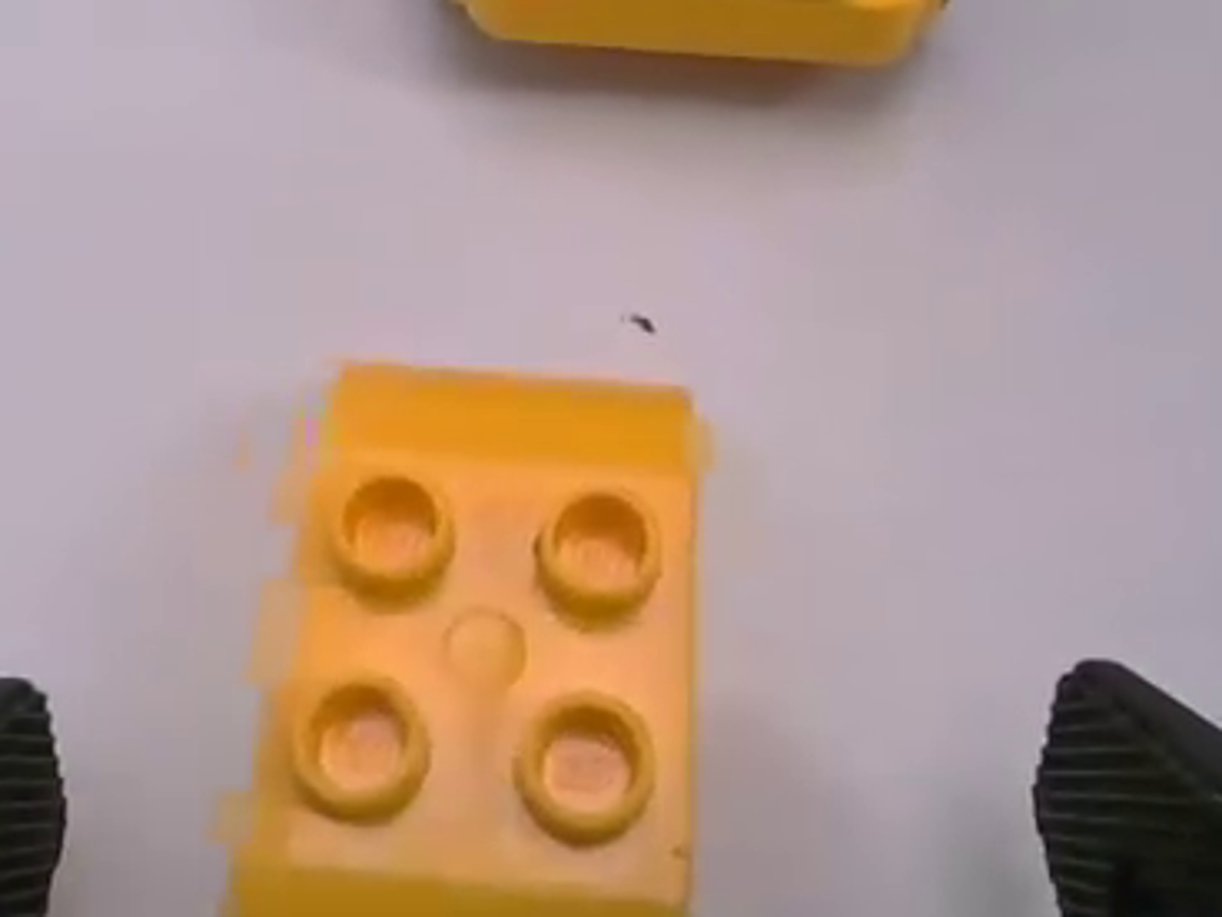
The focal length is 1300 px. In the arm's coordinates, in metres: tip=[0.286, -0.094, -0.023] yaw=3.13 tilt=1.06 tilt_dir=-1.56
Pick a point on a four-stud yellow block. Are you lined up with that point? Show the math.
Four-stud yellow block: at (479, 709)
Where the gripper would land if lowered straight down: (553, 742)
Error right in the image ≈ -0.005 m
Error up in the image ≈ 0.001 m
Image right, in the arm's axes = (cos(yaw), sin(yaw)) = (cos(3.13), sin(3.13)) = (-1.000, 0.012)
Image up, in the arm's axes = (-sin(yaw), cos(yaw)) = (-0.012, -1.000)
Move = error right × image right + error up × image up = -0.005 × (-1.000, 0.012) + 0.001 × (-0.012, -1.000) = (0.005, -0.001) m
Target = tip + move = (0.286, -0.094) + (0.005, -0.001) = (0.291, -0.095) m
Distance to move = √(0.005² + (-0.001)²) = 0.005 m
Lined up (within 0.02 m)? 0.005 < 0.02, so yes
